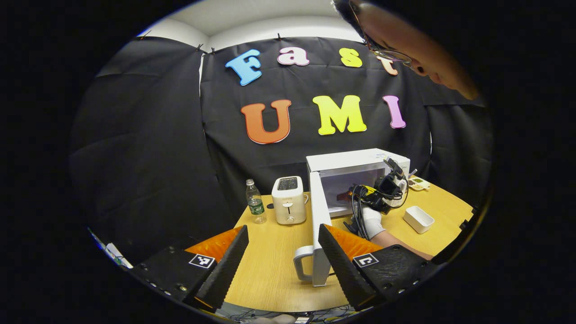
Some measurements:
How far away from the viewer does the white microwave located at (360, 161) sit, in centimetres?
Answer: 49.9cm
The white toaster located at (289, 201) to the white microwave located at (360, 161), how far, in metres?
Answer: 0.317m
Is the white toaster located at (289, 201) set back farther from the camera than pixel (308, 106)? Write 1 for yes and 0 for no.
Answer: 0
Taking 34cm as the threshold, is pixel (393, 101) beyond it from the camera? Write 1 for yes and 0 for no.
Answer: 1
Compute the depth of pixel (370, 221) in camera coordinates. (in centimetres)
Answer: 29.6cm
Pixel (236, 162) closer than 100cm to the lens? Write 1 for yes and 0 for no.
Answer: 1
